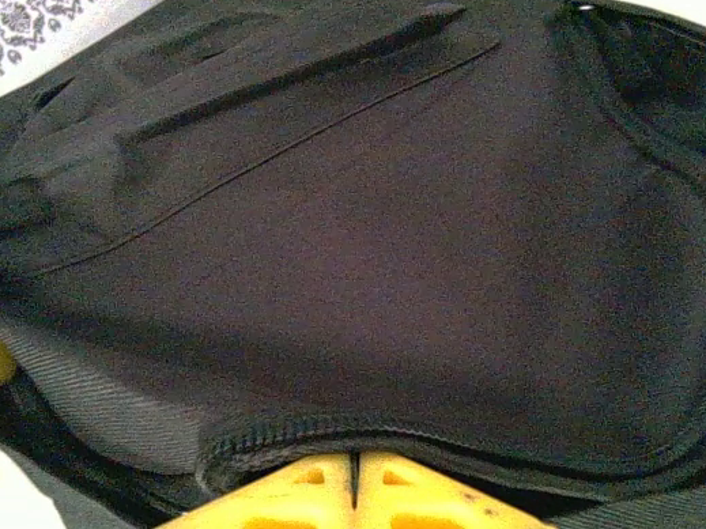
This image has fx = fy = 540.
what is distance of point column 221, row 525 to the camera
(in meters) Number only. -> 0.066
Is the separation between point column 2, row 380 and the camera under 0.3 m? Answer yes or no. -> yes
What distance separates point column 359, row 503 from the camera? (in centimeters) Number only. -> 7.1
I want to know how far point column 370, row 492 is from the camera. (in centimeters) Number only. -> 7.3
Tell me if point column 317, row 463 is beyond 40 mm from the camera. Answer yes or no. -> yes
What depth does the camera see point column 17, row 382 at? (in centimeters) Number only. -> 17.6
